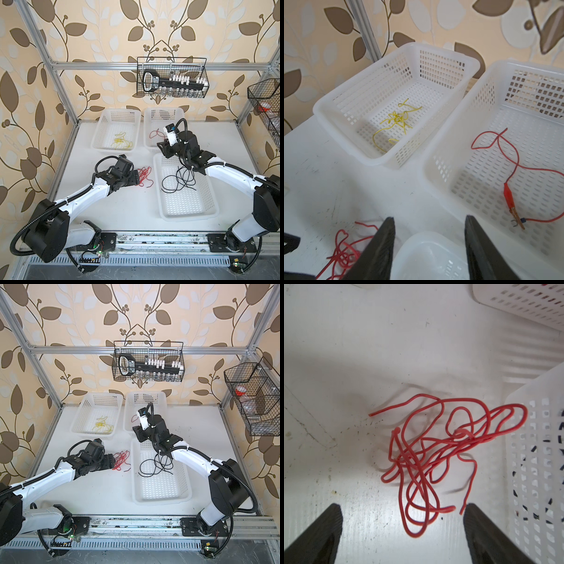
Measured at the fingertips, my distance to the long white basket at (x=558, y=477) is 5.4 in.
